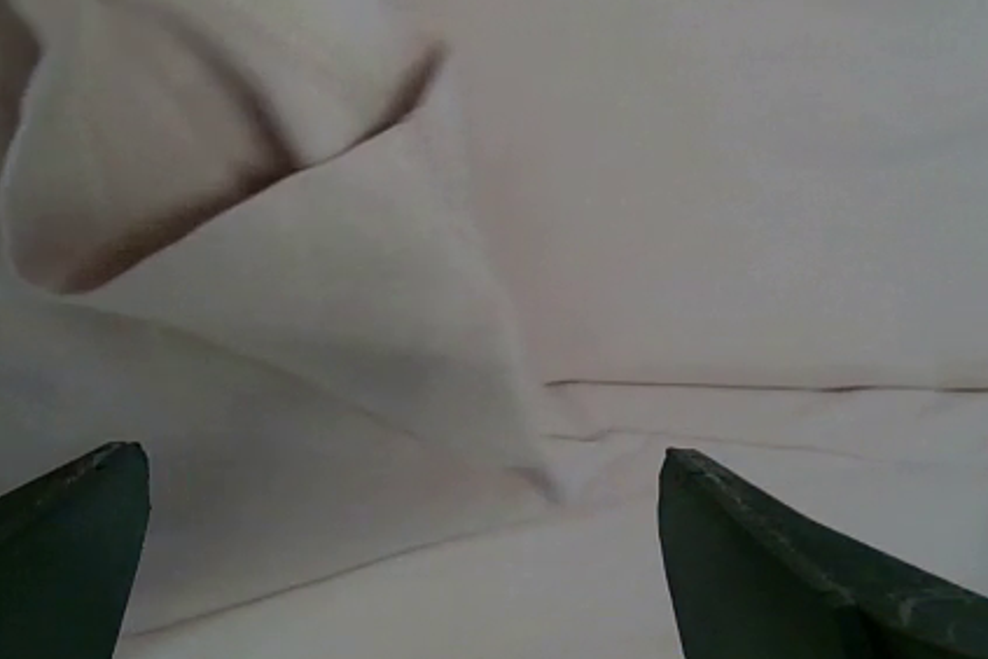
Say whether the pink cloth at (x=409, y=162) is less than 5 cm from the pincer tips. no
